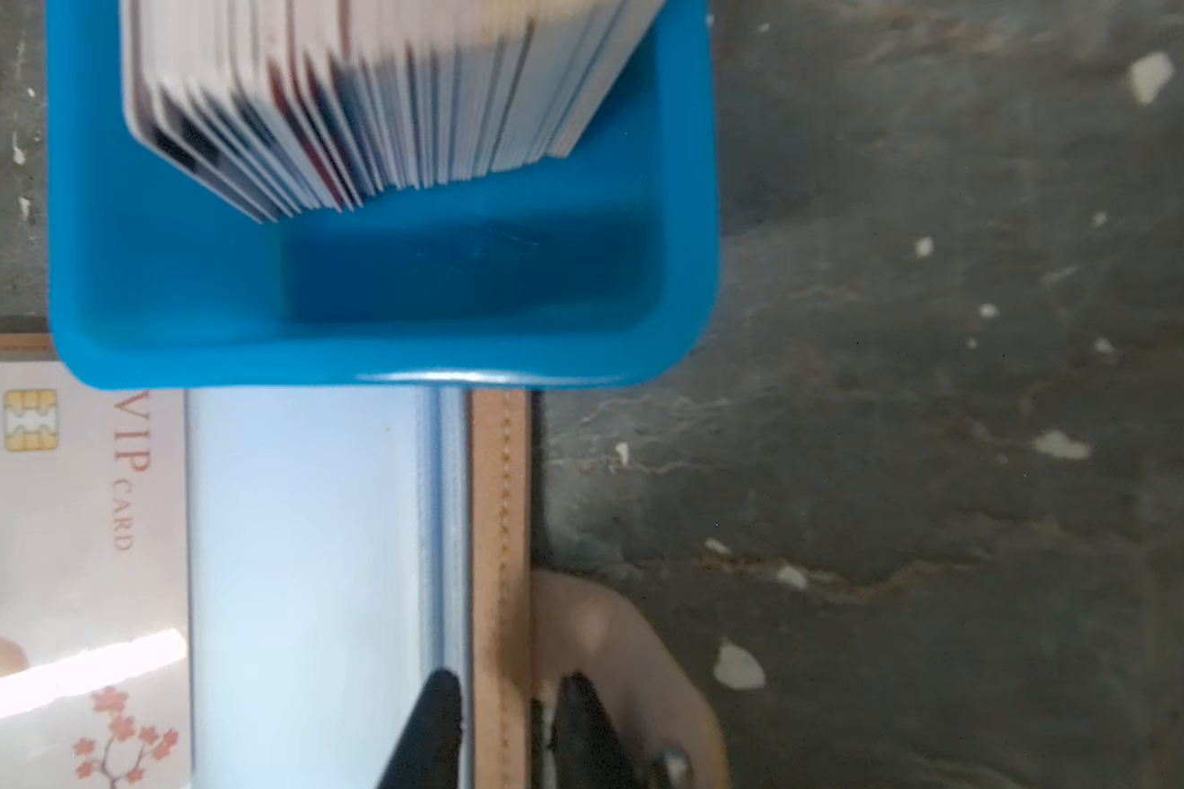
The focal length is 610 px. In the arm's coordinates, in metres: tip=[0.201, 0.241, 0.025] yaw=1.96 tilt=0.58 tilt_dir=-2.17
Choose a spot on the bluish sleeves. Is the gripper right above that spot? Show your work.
Bluish sleeves: at (318, 611)
Where the gripper would land: (542, 665)
Gap right in the image ≈ -0.049 m
Gap up in the image ≈ 0.003 m
Image right, in the arm's axes = (cos(yaw), sin(yaw)) = (cos(1.96), sin(1.96)) = (-0.379, 0.925)
Image up, in the arm's axes = (-sin(yaw), cos(yaw)) = (-0.925, -0.379)
Move = gap right × image right + gap up × image up = -0.049 × (-0.379, 0.925) + 0.003 × (-0.925, -0.379) = (0.016, -0.046) m
Goal = tip + move = (0.201, 0.241) + (0.016, -0.046) = (0.217, 0.195) m
Distance to move = √(0.016² + (-0.046)²) = 0.049 m
Lined up (within 0.02 m)? 0.049 ≥ 0.02, so no
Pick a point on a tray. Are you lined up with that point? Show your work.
Tray: at (385, 360)
Where the gripper would land: (542, 665)
Gap right in the image ≈ -0.010 m
Gap up in the image ≈ 0.049 m
Image right, in the arm's axes = (cos(yaw), sin(yaw)) = (cos(1.96), sin(1.96)) = (-0.379, 0.925)
Image up, in the arm's axes = (-sin(yaw), cos(yaw)) = (-0.925, -0.379)
Move = gap right × image right + gap up × image up = -0.010 × (-0.379, 0.925) + 0.049 × (-0.925, -0.379) = (-0.042, -0.028) m
Goal = tip + move = (0.201, 0.241) + (-0.042, -0.028) = (0.159, 0.213) m
Distance to move = √((-0.042)² + (-0.028)²) = 0.050 m
Lined up (within 0.02 m)? 0.050 ≥ 0.02, so no
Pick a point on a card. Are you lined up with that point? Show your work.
Card: at (54, 561)
Where the gripper would land: (542, 665)
Gap right in the image ≈ -0.098 m
Gap up in the image ≈ 0.011 m
Image right, in the arm's axes = (cos(yaw), sin(yaw)) = (cos(1.96), sin(1.96)) = (-0.379, 0.925)
Image up, in the arm's axes = (-sin(yaw), cos(yaw)) = (-0.925, -0.379)
Move = gap right × image right + gap up × image up = -0.098 × (-0.379, 0.925) + 0.011 × (-0.925, -0.379) = (0.027, -0.095) m
Goal = tip + move = (0.201, 0.241) + (0.027, -0.095) = (0.228, 0.146) m
Distance to move = √(0.027² + (-0.095)²) = 0.099 m
Lined up (within 0.02 m)? 0.099 ≥ 0.02, so no
